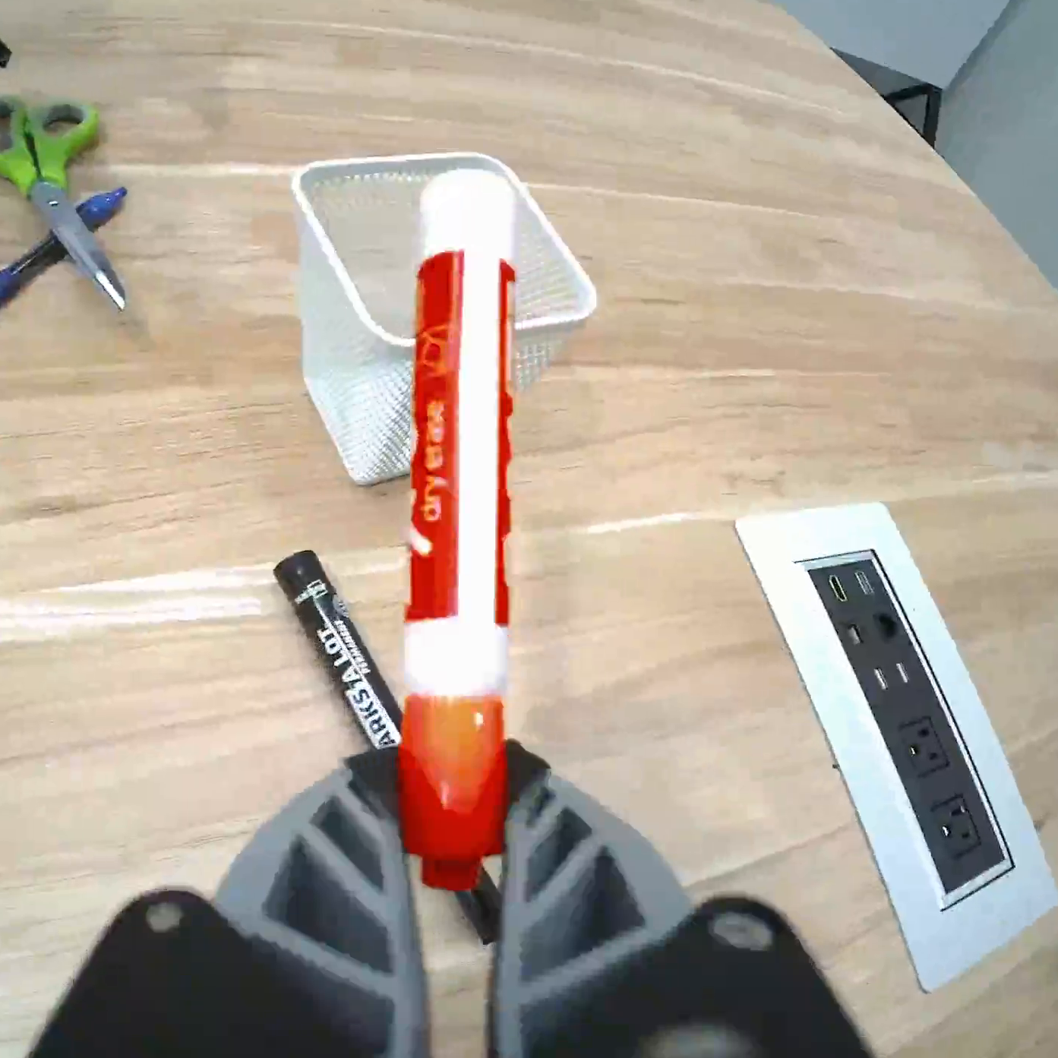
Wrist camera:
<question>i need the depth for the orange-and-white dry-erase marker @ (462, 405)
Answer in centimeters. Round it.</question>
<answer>11 centimeters</answer>
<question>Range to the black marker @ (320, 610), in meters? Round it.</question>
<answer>0.29 meters</answer>
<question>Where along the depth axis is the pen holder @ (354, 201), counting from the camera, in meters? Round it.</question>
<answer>0.29 meters</answer>
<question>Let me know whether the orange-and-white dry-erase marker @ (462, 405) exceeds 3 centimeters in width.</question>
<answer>no</answer>
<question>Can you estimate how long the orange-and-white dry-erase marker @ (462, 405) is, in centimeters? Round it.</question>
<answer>12 centimeters</answer>
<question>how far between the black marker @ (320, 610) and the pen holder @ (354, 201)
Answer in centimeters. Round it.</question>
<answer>16 centimeters</answer>
